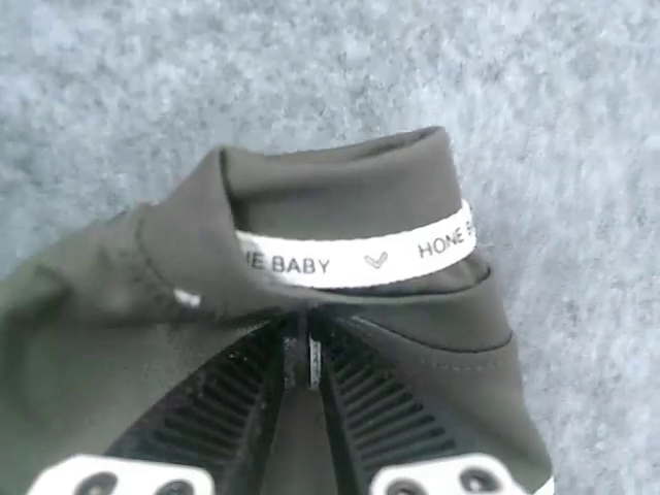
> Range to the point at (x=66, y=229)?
108 millimeters
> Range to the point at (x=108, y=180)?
109 millimeters
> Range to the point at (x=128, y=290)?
107 millimeters
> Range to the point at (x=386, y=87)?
121 millimeters
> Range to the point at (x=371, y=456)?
83 millimeters
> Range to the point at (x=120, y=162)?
109 millimeters
